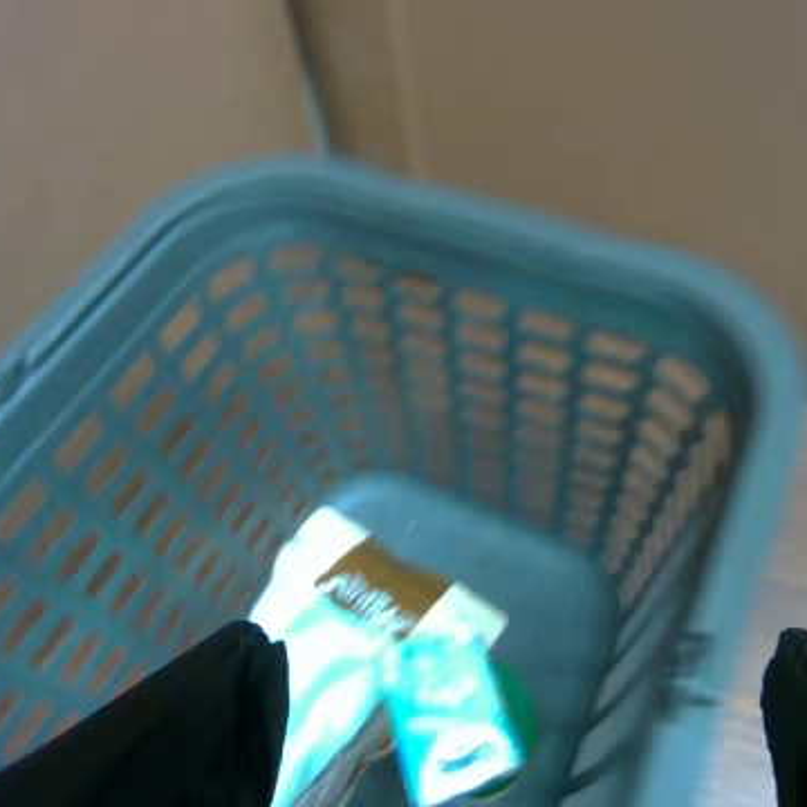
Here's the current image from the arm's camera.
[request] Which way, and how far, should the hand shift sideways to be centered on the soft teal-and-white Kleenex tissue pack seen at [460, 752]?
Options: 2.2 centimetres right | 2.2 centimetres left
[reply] 2.2 centimetres left
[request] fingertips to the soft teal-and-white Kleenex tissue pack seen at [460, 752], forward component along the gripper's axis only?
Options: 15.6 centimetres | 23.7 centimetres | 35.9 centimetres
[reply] 15.6 centimetres
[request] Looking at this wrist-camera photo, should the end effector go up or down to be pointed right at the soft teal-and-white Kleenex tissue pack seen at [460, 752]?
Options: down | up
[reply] down
